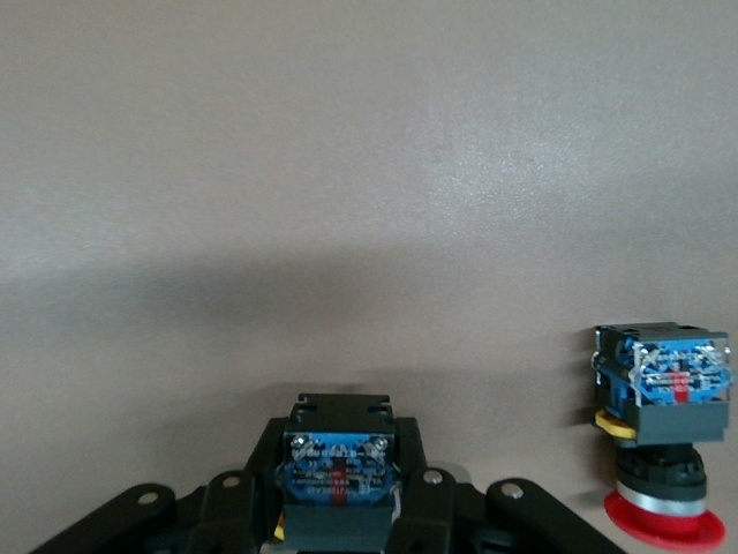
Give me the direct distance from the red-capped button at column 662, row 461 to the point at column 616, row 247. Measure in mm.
81 mm.
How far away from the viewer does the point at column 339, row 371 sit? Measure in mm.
182 mm.
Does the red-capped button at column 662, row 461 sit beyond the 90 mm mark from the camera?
Yes.
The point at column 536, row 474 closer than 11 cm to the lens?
No.
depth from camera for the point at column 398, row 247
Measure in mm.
177 mm.
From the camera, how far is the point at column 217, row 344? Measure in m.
0.181 m.
